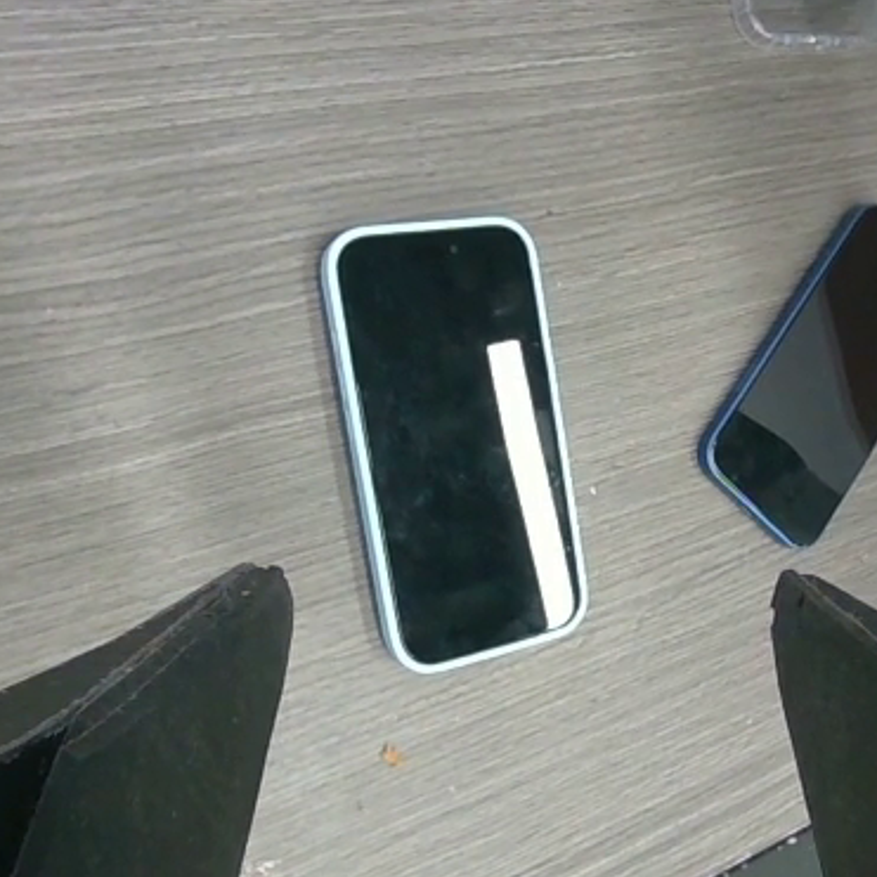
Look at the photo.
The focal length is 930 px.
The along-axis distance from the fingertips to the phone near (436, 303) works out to 6.4 inches.
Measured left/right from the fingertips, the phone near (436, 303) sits 1.3 inches to the left.
